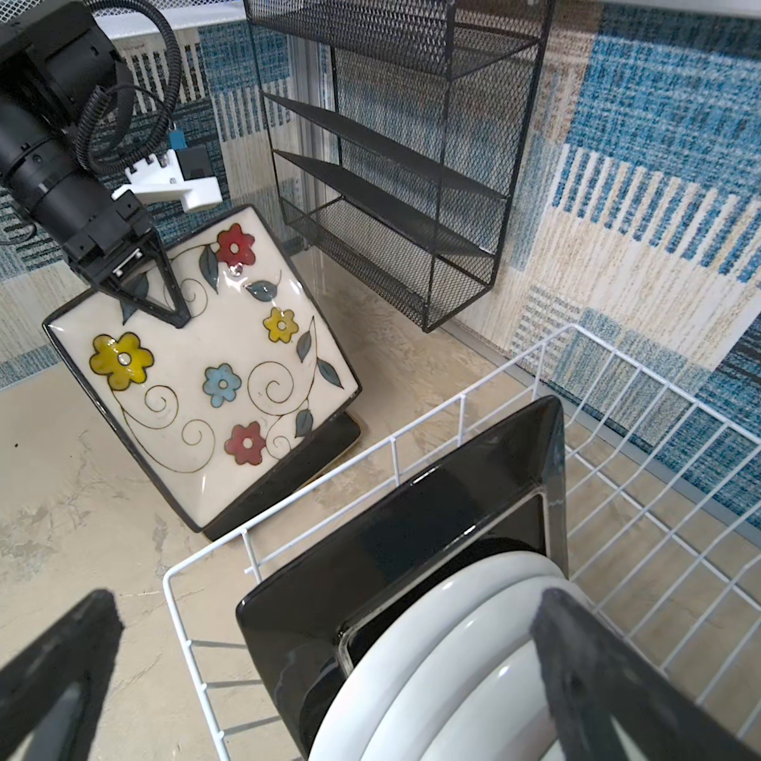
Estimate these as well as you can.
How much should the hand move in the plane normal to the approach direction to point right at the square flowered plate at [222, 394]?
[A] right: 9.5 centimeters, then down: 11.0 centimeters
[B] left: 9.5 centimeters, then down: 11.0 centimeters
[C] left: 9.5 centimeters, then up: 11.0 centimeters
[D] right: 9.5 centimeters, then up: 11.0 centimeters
B
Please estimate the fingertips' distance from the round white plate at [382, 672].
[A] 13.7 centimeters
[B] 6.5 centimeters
A
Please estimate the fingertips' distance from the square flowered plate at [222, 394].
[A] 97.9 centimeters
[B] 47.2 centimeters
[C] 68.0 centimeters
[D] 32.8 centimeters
D
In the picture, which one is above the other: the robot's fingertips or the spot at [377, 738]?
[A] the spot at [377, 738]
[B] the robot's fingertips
B
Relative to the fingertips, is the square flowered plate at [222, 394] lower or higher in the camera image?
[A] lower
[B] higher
B
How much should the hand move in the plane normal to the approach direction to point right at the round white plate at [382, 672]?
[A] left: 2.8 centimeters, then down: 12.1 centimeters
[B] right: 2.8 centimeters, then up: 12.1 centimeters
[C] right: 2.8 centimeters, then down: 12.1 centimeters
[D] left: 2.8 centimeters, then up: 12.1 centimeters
C
